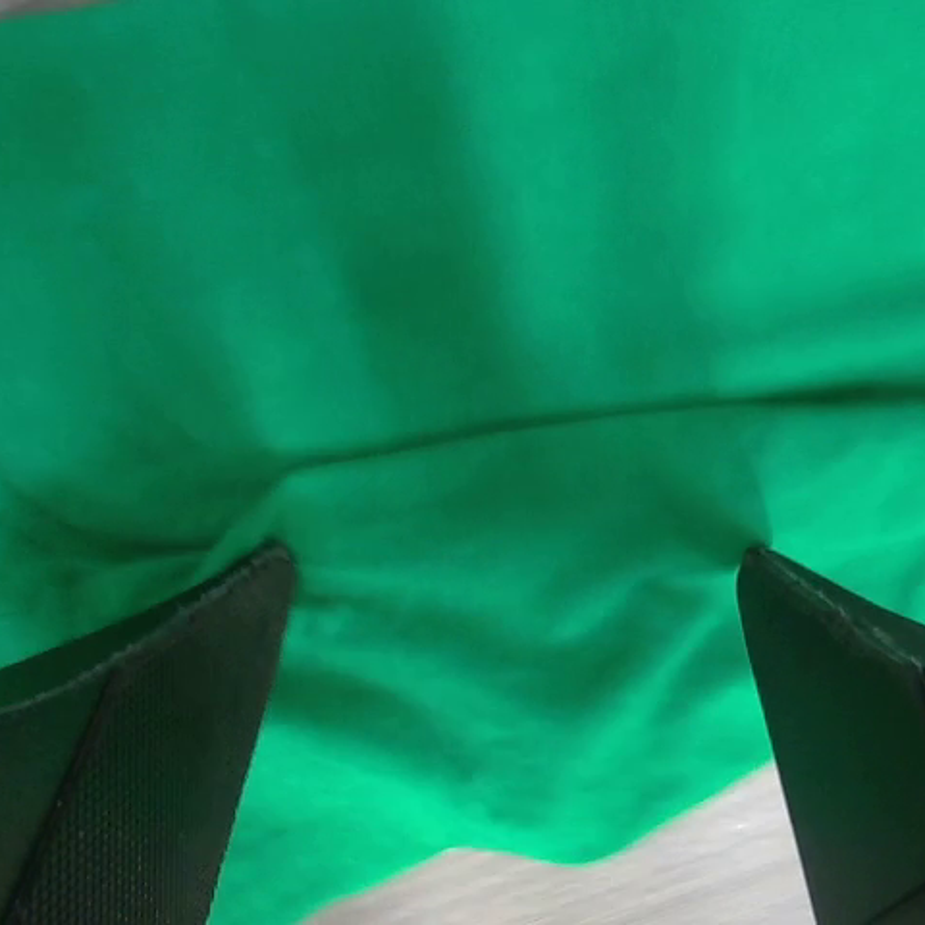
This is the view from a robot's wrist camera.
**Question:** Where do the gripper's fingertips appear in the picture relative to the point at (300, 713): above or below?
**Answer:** above

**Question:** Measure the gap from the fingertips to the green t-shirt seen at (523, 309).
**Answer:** 1.9 inches

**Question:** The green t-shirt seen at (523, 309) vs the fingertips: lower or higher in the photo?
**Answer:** higher

